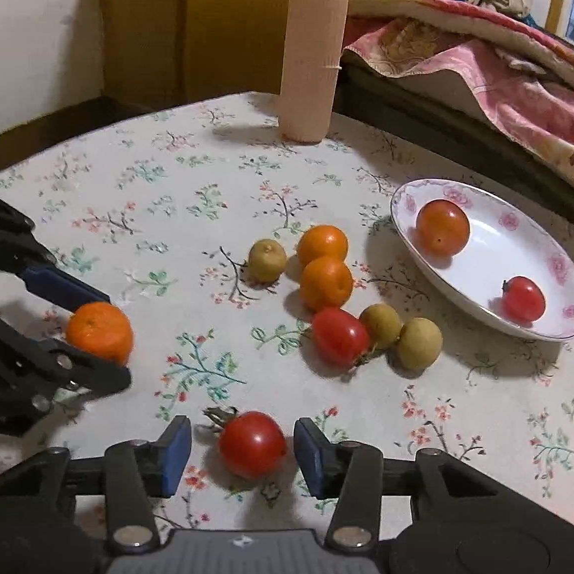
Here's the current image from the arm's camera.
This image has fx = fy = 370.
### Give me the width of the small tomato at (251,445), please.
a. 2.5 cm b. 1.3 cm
a

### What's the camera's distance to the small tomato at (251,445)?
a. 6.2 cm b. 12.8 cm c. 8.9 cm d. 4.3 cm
b

